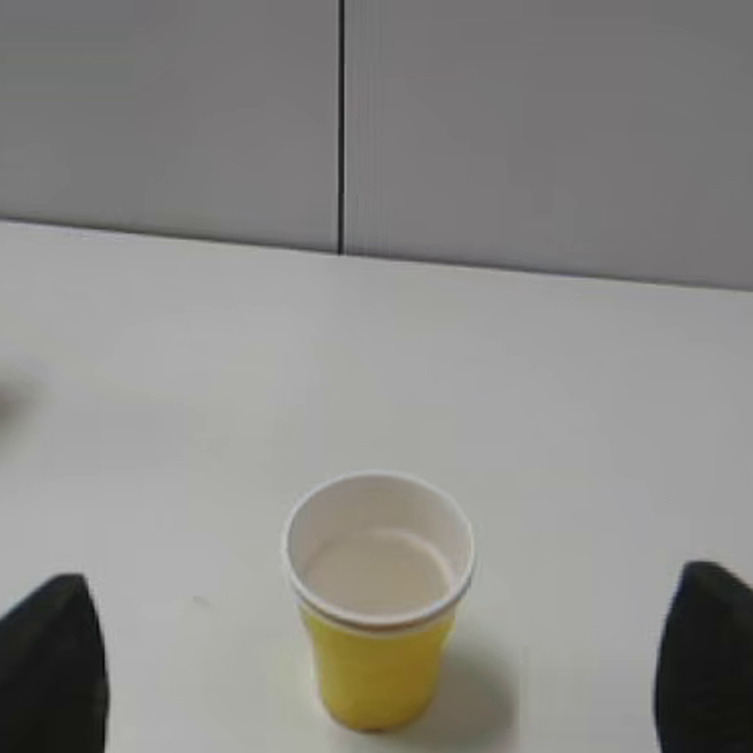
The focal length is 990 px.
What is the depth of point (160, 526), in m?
0.46
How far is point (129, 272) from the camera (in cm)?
60.9
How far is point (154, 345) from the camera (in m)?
0.56
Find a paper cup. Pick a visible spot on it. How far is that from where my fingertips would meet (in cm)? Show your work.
Where the fingertips would meet: at (389, 653), depth: about 12.1 cm
Paper cup: at (379, 548), depth: about 38.7 cm
Ahead = object depth - fingertip depth = 38.7 - 12.1 = 26.6 cm
Right of the fingertips: about -0.6 cm
Down from the fingertips: about 1.5 cm
Total distance = sqrt(ahead^2 + right^2 + down^2) = sqrt(26.6^2 + (-0.6)^2 + 1.5^2) = 26.6 cm
